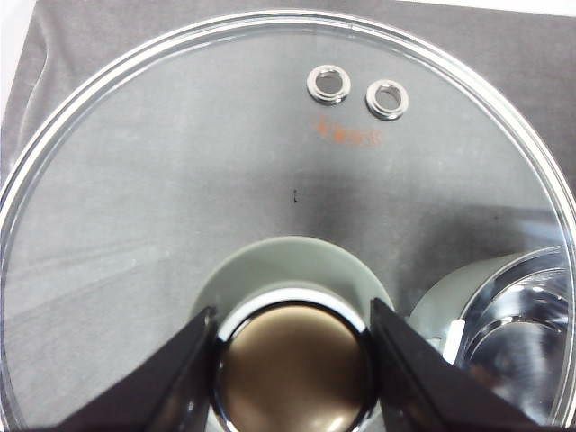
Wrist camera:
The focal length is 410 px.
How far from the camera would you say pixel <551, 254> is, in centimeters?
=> 33 cm
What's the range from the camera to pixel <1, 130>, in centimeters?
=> 49 cm
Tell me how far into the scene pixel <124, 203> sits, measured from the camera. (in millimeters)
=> 472 mm
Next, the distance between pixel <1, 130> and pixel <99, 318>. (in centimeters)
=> 26 cm
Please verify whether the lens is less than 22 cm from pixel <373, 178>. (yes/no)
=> No
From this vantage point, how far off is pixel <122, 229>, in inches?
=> 18 in
